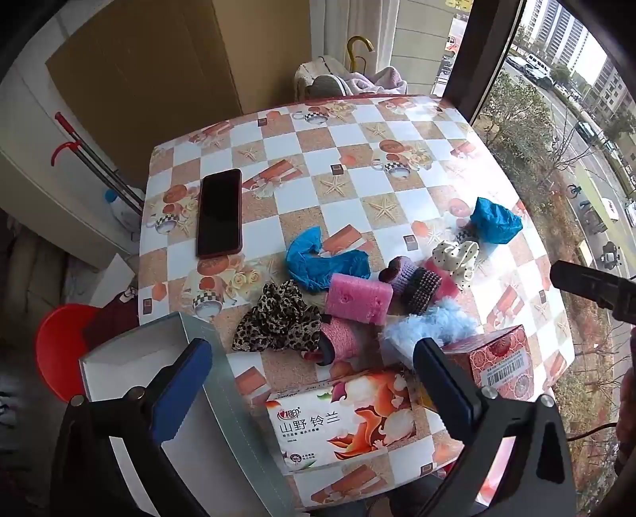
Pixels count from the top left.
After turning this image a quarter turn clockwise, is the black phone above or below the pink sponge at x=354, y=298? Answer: Above
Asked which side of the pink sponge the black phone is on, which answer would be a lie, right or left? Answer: Right
